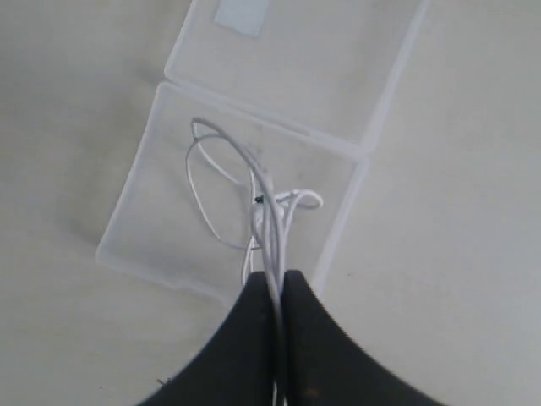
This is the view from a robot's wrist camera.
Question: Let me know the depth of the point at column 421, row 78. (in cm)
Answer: Looks like 22.0 cm.

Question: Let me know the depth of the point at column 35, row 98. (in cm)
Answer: Looks like 22.3 cm.

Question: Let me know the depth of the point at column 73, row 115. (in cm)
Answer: Looks like 22.2 cm.

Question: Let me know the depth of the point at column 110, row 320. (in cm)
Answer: Looks like 22.1 cm.

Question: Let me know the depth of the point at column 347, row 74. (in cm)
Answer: Looks like 22.0 cm.

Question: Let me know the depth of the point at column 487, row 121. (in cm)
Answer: Looks like 22.0 cm.

